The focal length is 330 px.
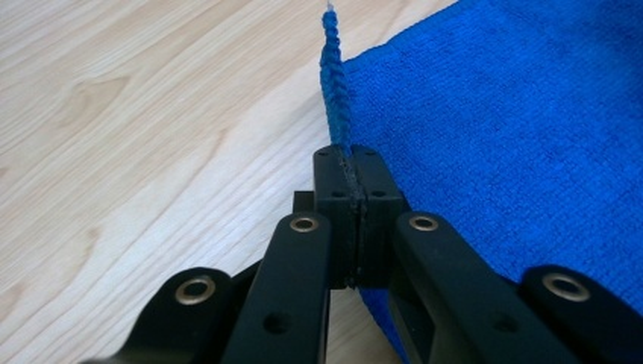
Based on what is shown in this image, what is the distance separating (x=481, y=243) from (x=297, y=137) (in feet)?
0.253

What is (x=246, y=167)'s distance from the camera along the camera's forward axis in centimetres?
13.2

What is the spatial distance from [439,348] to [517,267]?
52 millimetres

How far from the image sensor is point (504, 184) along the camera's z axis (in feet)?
0.383

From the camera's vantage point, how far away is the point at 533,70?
5.20 inches

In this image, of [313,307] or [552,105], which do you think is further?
[552,105]

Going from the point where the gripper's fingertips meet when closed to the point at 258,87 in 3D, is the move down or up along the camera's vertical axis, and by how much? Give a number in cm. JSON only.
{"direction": "up", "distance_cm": 4.9}

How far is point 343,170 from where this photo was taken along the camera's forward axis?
0.314ft

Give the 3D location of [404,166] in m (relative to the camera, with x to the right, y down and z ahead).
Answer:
(0.029, -0.005, 0.113)

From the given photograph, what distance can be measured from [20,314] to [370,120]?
0.147 meters

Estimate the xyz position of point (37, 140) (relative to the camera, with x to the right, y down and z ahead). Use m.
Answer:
(-0.131, -0.019, 0.151)

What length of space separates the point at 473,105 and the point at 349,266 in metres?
0.087

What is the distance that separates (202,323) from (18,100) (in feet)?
0.596

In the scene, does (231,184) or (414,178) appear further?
(231,184)

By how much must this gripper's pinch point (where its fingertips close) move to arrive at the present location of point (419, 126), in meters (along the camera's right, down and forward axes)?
(0.027, -0.027, 0.011)

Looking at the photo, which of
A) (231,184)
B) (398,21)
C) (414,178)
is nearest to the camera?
(414,178)

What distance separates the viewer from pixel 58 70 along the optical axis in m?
0.167

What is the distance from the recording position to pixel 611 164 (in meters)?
0.114

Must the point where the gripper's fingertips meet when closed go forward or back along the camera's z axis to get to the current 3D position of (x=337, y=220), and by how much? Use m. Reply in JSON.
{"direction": "back", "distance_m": 0.030}

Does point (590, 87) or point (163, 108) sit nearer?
point (590, 87)

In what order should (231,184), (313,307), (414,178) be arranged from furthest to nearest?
(231,184)
(414,178)
(313,307)

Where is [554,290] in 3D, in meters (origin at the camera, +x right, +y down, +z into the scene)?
(0.042, 0.020, 0.058)

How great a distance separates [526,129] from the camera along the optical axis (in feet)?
0.405

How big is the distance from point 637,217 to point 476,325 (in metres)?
0.099

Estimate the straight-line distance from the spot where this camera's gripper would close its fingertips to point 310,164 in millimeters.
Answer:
26

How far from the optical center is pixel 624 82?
0.125m

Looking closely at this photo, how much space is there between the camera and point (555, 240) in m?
0.101
